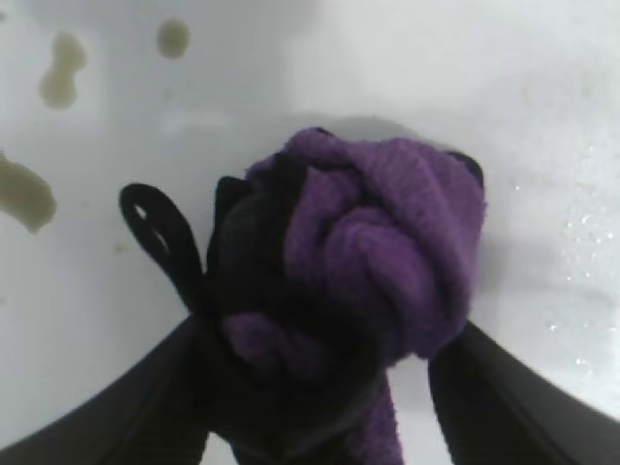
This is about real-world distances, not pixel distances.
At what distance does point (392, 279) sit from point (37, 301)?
130mm

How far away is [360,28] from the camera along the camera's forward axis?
130 millimetres

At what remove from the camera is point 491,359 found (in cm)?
9.3

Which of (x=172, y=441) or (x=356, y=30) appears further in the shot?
(x=356, y=30)

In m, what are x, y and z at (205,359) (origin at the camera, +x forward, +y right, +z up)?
(0.105, -0.023, -0.029)

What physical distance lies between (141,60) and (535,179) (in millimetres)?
113

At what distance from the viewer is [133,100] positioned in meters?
0.147

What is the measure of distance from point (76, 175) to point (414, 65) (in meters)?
0.106

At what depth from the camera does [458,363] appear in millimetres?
100

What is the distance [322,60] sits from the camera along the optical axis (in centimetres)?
13.3

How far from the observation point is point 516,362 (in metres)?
0.092

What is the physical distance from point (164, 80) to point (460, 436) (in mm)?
119

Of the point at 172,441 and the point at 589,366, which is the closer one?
the point at 172,441

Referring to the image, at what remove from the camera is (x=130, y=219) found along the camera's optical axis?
0.496 ft

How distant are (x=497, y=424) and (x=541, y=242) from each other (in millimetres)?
61

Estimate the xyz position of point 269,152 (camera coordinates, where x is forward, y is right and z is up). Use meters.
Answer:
(0.140, -0.012, 0.019)

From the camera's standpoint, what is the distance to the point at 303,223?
3.90 inches

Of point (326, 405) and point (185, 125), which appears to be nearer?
point (326, 405)

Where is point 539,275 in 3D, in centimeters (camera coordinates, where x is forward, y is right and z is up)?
(13.0, 5.9, -1.4)

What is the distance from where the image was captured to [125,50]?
14.5 centimetres
